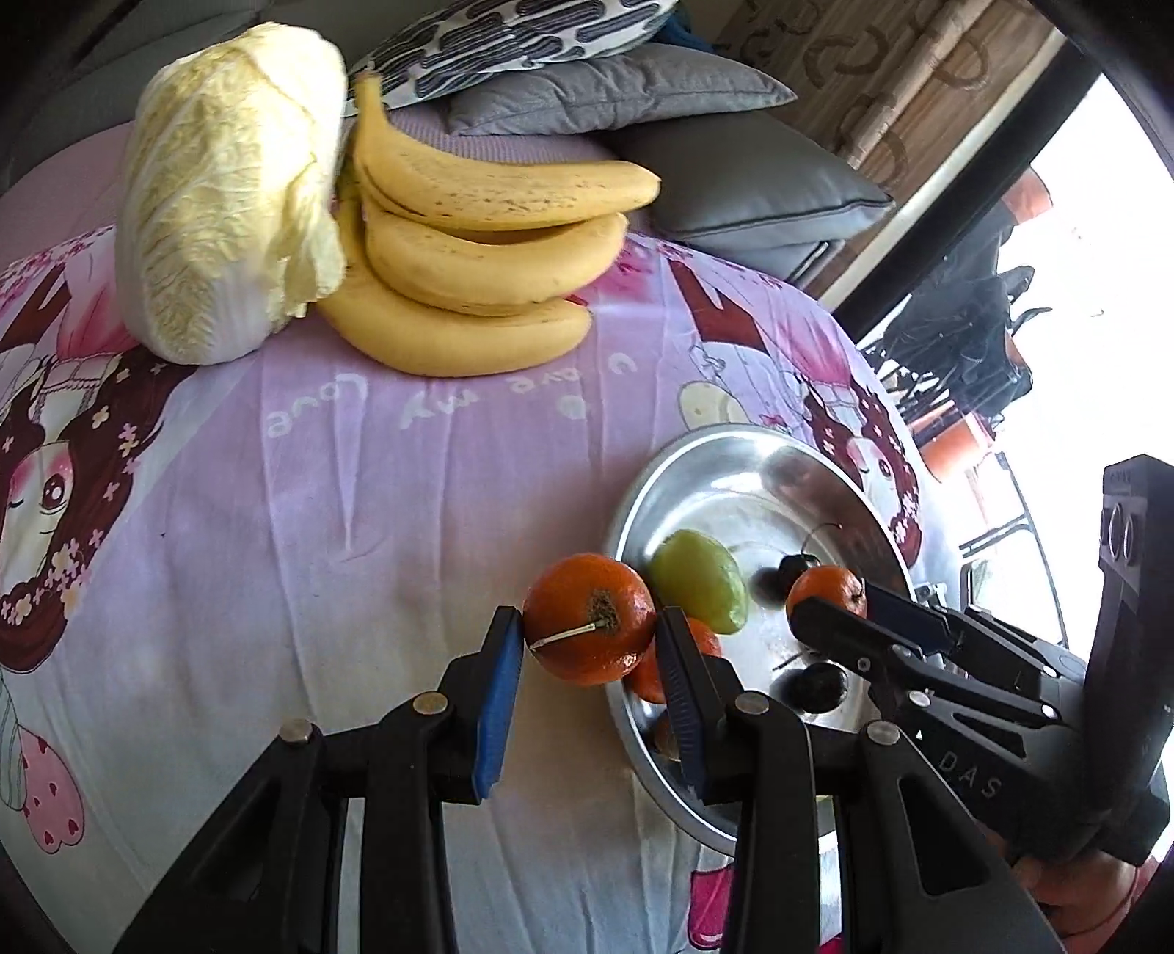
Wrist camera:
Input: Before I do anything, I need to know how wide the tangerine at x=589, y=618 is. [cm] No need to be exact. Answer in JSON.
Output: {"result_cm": 3}
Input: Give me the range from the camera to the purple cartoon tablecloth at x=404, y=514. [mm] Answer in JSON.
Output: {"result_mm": 181}
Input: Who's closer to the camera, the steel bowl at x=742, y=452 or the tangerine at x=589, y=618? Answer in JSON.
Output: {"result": "tangerine"}
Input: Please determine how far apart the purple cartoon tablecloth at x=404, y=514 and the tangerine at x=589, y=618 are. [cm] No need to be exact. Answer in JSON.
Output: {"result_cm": 11}
